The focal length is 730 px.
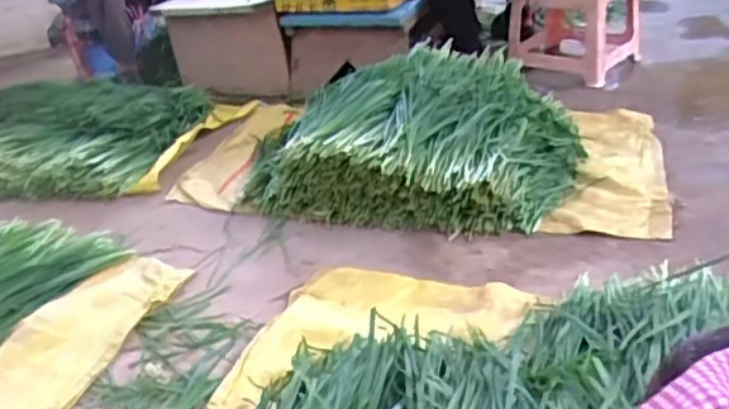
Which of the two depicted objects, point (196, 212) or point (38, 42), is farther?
point (38, 42)

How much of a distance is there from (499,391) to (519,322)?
309 mm

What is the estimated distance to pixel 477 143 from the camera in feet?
4.456

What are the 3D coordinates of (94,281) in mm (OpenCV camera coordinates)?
(-465, 133, 1236)

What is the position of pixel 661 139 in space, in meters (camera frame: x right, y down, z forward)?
(0.637, -0.139, 1.621)

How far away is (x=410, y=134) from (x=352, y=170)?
12.2 centimetres

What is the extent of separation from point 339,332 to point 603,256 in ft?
1.524

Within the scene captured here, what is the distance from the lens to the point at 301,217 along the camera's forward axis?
4.585 ft

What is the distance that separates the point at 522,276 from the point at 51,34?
1743mm

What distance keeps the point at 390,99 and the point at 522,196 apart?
30.7 centimetres

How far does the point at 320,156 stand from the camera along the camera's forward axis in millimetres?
1322

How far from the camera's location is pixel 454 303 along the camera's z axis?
1140 millimetres

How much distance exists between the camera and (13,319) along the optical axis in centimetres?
115.1

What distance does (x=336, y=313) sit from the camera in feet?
3.690

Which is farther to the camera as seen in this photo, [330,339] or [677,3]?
[677,3]

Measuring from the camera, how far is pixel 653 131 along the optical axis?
5.459 ft

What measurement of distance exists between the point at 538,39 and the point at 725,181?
869 mm

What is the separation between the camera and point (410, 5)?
1.780 meters

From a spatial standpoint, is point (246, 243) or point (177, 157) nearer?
point (246, 243)

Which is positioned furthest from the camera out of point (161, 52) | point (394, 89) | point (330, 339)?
point (161, 52)

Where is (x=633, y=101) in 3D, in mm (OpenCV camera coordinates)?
(654, -250, 1831)

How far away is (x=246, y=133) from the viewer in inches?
67.62

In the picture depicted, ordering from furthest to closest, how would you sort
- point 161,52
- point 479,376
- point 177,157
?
point 161,52, point 177,157, point 479,376
